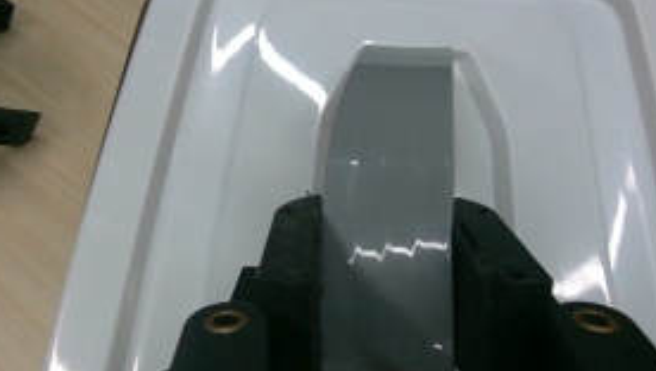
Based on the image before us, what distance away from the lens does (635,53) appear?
0.164 m

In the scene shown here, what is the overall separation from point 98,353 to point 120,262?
0.088ft

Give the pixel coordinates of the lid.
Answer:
[191, 158]

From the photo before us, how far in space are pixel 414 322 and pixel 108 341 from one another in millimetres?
96

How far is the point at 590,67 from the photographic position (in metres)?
0.161

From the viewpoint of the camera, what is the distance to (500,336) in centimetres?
7.1

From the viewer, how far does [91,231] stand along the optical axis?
0.507ft

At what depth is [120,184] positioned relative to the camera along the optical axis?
161 mm

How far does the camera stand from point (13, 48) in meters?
0.342

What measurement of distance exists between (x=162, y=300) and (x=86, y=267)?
24mm

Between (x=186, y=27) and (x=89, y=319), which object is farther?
(x=186, y=27)

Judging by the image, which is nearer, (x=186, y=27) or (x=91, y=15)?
(x=186, y=27)

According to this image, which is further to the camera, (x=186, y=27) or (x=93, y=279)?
(x=186, y=27)

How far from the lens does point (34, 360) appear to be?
25.7cm

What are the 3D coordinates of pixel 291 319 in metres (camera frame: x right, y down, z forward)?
(-0.005, 0.018, 0.070)

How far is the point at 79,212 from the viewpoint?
29.0 cm

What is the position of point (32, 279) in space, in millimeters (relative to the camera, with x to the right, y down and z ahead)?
(-157, 50, 274)

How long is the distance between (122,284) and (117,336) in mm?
15
